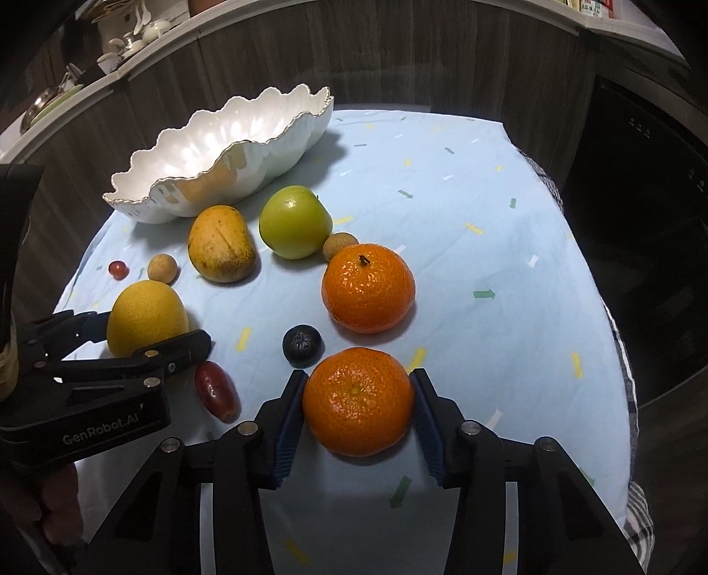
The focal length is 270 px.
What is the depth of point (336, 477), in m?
0.103
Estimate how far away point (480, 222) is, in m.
0.183
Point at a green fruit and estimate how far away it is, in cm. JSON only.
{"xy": [293, 224], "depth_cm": 15.2}
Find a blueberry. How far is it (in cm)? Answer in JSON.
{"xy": [303, 346], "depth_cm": 13.2}
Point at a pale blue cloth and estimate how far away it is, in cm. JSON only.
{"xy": [527, 358], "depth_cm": 12.3}
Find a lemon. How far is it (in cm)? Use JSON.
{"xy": [148, 314], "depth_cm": 11.2}
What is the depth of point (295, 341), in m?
0.134
